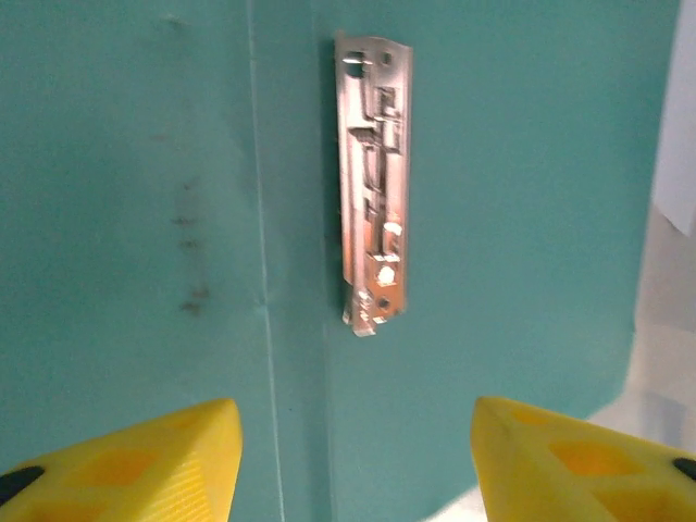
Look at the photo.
Find the depth of the spot at pixel (563, 434).
=> 7 cm
Estimate how far from the lens the spot at pixel (345, 95) is.
=> 14 cm
depth from camera for the spot at pixel (402, 372)
=> 18 cm
For this image, determine the depth of the spot at pixel (389, 291).
=> 16 cm
